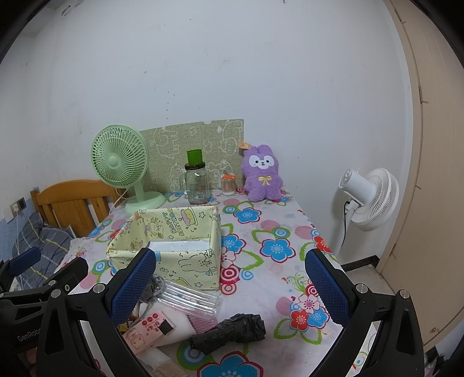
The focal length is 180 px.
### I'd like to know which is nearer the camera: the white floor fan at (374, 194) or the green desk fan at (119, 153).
the green desk fan

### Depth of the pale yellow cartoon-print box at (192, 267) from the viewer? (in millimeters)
259 mm

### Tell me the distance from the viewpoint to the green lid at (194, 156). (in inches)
22.4 in

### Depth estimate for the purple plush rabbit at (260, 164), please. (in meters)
0.616 m

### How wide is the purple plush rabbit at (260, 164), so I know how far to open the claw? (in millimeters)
121 mm

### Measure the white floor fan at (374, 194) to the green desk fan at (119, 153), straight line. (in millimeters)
936 mm

